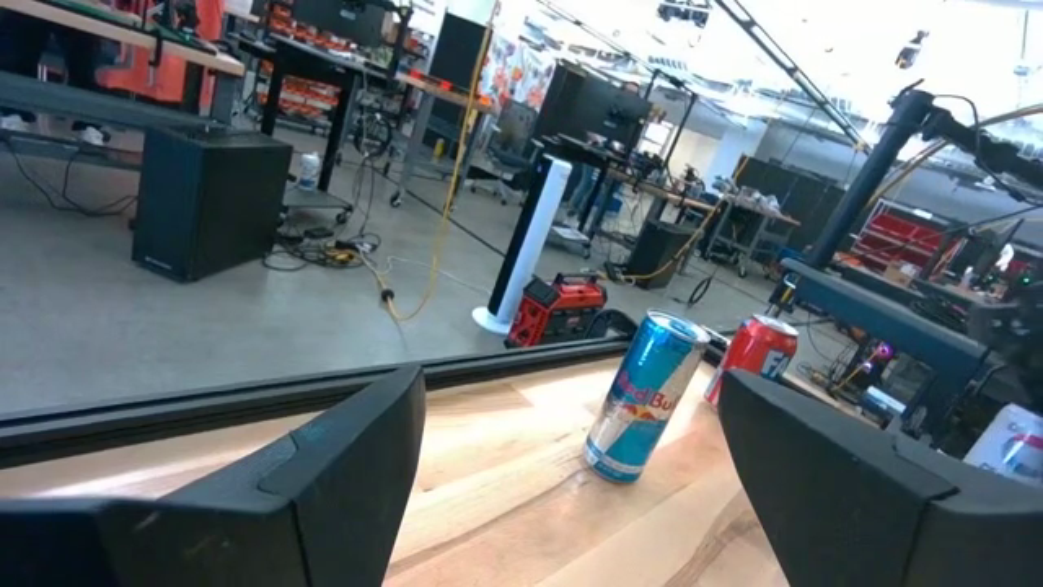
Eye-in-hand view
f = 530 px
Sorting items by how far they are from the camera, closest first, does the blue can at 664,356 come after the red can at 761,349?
no
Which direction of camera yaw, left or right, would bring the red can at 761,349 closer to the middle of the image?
right
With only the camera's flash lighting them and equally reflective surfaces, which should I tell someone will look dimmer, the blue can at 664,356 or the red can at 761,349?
the red can
